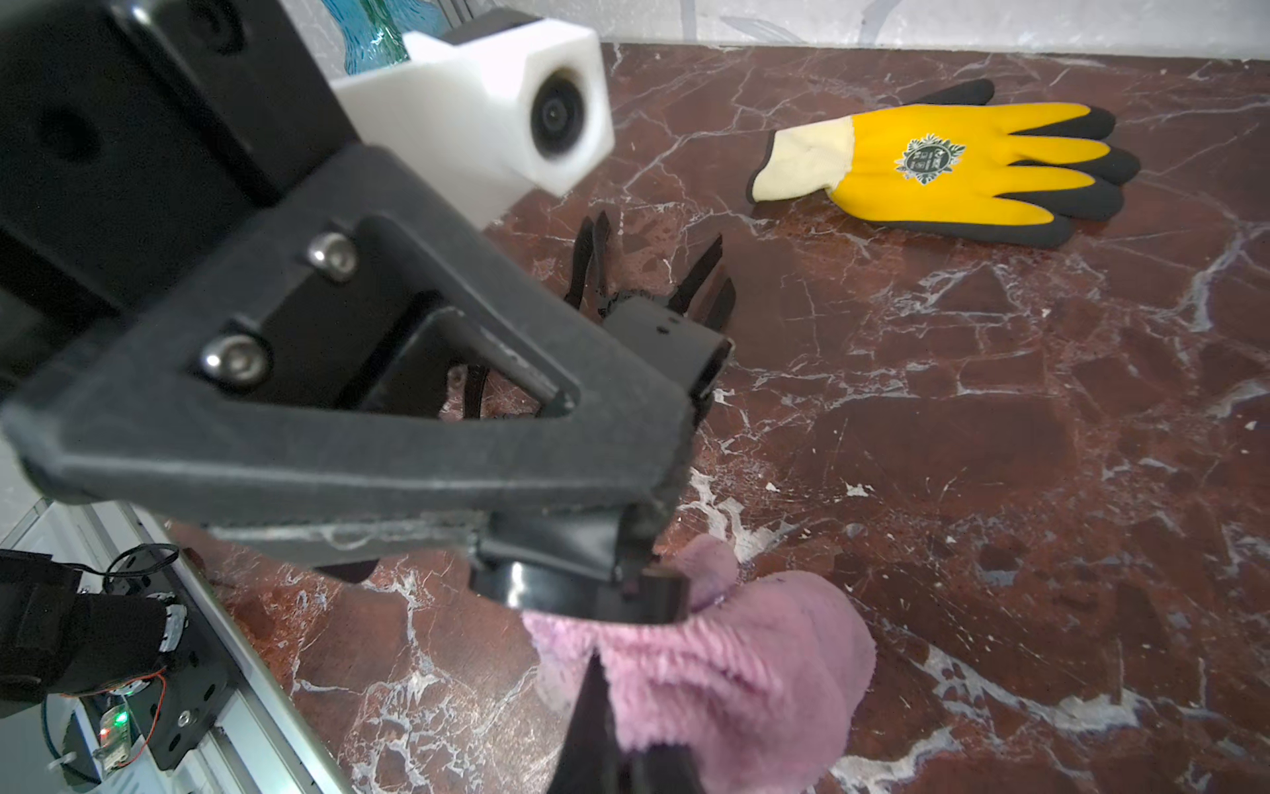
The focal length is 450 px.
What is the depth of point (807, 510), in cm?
28.1
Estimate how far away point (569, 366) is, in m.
0.07
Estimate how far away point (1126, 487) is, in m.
0.24
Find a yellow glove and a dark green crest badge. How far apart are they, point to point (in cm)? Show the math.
Yellow glove: pixel (1018, 157), depth ≈ 31.4 cm
Dark green crest badge: pixel (929, 160), depth ≈ 33.2 cm
Difference in the image plane ≈ 5.0 cm
Depth difference = 33.2 - 31.4 = 1.8 cm
Total distance = √(difference in the image plane² + depth difference²) = √(5.0² + 1.8²) = 5.3 cm
